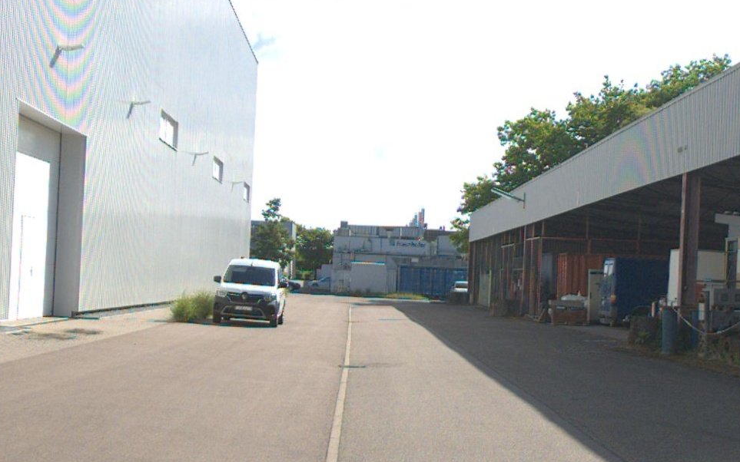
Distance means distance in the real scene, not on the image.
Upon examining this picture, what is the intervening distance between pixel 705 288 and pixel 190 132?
27.9m

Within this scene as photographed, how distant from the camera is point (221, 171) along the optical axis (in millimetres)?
63421

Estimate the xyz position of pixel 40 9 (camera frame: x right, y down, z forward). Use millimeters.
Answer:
(-6951, -4452, 26558)

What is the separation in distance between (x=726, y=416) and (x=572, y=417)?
186 centimetres

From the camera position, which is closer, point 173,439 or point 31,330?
point 173,439

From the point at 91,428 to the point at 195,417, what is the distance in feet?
4.92

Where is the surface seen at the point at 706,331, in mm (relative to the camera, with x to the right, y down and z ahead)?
(7037, 2005, 25720)

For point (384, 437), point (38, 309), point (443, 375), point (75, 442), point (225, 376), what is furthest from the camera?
point (38, 309)

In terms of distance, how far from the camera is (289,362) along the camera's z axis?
2257cm

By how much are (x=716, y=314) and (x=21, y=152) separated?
51.5ft

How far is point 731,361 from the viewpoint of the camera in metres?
23.6

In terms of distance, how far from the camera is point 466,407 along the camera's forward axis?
14940 mm

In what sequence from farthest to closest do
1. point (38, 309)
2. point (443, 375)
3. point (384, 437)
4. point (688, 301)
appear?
1. point (38, 309)
2. point (688, 301)
3. point (443, 375)
4. point (384, 437)

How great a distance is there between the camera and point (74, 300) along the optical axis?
31.5 m

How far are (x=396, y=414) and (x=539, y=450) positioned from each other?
306 centimetres

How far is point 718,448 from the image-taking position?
11.5 meters

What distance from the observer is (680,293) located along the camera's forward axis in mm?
28048

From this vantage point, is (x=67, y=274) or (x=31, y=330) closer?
(x=31, y=330)

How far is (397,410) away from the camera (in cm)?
1454

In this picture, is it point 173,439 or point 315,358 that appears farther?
point 315,358

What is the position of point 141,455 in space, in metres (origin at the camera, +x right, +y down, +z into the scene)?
(-1.84, 1.72, 9.97)

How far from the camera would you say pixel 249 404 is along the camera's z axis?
1443 cm

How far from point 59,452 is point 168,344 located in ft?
47.8
